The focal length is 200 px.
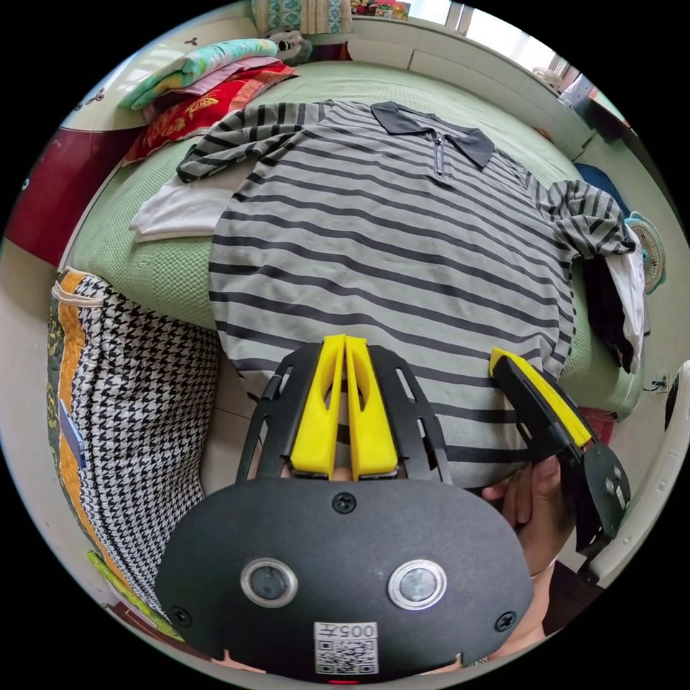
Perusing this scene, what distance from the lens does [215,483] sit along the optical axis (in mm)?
561

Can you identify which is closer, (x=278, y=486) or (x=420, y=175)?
(x=278, y=486)

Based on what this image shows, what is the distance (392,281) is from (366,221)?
0.270ft

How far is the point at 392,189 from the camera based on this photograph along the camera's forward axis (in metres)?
0.22

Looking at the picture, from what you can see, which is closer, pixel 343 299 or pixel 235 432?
pixel 343 299

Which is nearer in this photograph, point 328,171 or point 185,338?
point 328,171

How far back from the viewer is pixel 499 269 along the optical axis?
0.688 ft

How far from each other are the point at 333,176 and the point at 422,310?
0.21 m

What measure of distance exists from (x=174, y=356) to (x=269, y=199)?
414 mm

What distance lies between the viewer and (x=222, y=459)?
574mm

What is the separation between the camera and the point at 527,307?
8.11 inches

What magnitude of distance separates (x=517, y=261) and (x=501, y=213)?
9.1 centimetres

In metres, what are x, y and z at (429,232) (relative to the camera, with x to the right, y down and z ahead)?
(0.101, -0.145, 0.213)

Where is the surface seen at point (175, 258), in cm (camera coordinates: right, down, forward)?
(-23.8, -12.8, 20.3)

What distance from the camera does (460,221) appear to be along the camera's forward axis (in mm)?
216

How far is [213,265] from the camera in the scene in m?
0.20

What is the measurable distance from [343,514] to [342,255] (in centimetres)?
21.8

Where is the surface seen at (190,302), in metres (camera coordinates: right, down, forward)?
(-0.212, -0.066, 0.222)

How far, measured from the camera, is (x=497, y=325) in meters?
0.21

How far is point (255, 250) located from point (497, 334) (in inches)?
11.84

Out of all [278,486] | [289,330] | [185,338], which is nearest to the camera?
[278,486]

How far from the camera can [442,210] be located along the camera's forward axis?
216mm

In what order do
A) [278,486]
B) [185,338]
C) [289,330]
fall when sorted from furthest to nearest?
[185,338] > [289,330] > [278,486]
